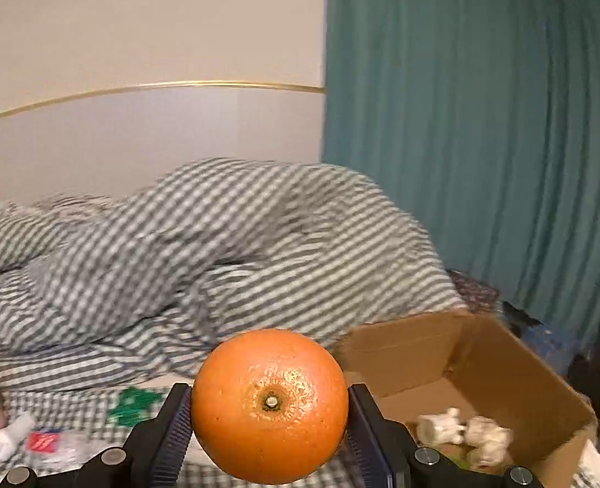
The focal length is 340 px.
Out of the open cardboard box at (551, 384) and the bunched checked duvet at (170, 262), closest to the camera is the open cardboard box.
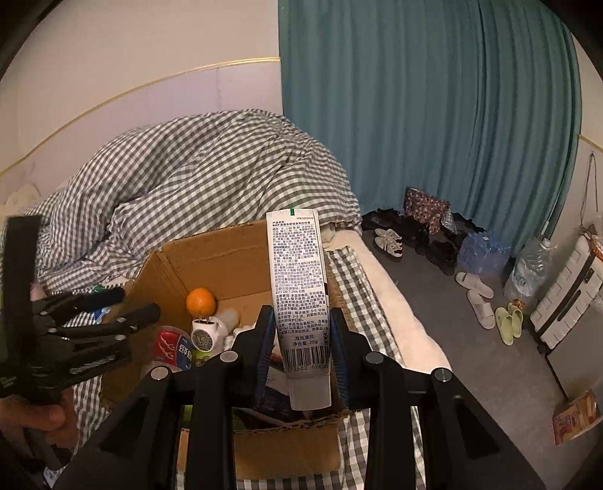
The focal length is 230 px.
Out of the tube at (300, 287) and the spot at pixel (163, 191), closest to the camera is the tube at (300, 287).
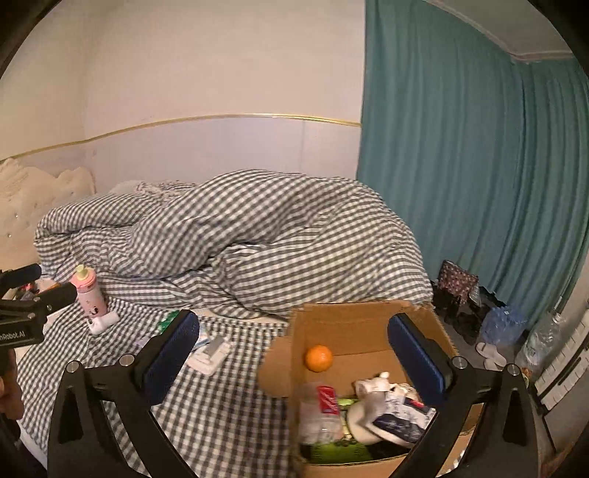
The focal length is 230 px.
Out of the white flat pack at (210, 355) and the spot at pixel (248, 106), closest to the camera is the white flat pack at (210, 355).
